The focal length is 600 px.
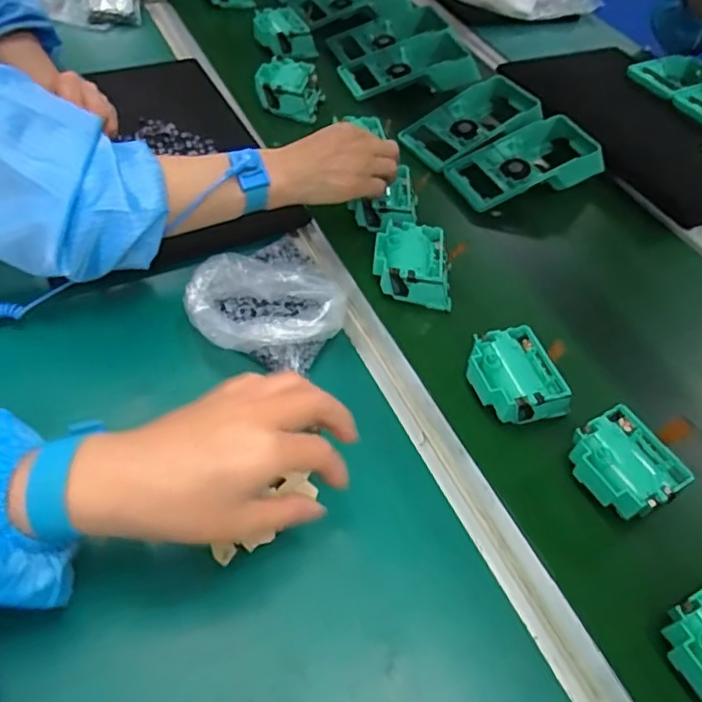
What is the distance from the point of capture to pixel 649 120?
81.6 centimetres

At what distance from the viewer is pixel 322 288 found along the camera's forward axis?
49.6 centimetres

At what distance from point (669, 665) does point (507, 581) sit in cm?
10.9

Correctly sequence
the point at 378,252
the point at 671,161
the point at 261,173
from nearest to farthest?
the point at 261,173, the point at 378,252, the point at 671,161

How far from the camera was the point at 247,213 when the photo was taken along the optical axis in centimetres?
53.0

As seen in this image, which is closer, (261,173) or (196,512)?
(196,512)

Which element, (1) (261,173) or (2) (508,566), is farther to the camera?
(1) (261,173)

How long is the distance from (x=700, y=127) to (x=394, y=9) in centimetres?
48.2

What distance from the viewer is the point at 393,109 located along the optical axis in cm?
84.5

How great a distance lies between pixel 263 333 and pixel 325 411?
118 millimetres

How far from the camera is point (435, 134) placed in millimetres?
760

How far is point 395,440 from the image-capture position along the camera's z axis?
47.8 cm

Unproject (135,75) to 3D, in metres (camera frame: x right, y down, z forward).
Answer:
(-0.276, -0.352, 0.765)

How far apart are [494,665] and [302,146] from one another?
1.459 feet

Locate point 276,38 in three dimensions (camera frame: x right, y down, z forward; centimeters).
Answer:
(-10.5, -43.8, 83.8)

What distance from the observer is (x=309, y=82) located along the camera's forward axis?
0.76m

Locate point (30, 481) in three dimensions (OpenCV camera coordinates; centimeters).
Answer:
(-16.2, 6.6, 30.3)

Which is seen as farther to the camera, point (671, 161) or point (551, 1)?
point (551, 1)

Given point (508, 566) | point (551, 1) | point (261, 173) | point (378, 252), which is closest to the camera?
point (508, 566)

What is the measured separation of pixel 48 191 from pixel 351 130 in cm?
26.8

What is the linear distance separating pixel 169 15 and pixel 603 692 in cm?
101.8

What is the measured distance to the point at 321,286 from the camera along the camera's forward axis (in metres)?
0.50

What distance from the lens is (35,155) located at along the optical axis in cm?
42.5
